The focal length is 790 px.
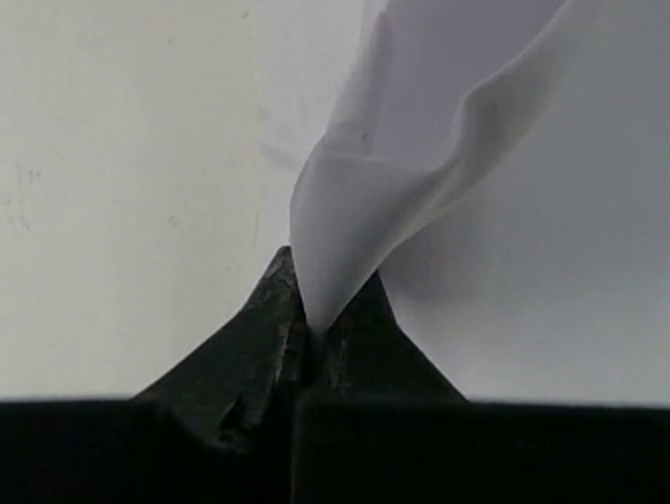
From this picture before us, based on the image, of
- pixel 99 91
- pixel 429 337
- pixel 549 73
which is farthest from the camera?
pixel 99 91

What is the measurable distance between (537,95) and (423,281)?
0.207 feet

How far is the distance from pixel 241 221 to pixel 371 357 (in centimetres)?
17.3

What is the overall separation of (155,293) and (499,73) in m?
0.156

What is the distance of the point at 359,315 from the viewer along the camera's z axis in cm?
10.9

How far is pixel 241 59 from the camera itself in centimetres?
23.6

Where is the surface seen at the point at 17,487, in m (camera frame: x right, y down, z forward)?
(-0.013, 0.010, 0.034)

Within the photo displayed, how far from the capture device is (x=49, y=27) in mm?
256

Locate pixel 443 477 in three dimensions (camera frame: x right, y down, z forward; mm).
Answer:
(4, 9, 33)

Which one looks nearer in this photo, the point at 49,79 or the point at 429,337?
the point at 429,337

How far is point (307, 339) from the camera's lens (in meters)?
0.100

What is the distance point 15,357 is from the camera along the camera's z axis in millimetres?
330

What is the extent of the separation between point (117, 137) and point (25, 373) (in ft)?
0.404

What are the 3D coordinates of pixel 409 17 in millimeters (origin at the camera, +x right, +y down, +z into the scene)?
(18, -58, 189)

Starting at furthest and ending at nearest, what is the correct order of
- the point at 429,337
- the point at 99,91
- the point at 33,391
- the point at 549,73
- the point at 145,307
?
the point at 33,391 > the point at 145,307 > the point at 99,91 > the point at 429,337 > the point at 549,73

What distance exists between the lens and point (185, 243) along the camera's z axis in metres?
0.273

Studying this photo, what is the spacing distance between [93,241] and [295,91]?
110mm

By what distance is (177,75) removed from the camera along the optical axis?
0.247 metres

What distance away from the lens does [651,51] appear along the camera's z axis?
179mm

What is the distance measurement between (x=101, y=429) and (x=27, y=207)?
27.8 cm

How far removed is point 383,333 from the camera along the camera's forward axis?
0.102m

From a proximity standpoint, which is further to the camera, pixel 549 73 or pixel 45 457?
pixel 549 73

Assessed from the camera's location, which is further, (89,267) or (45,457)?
(89,267)
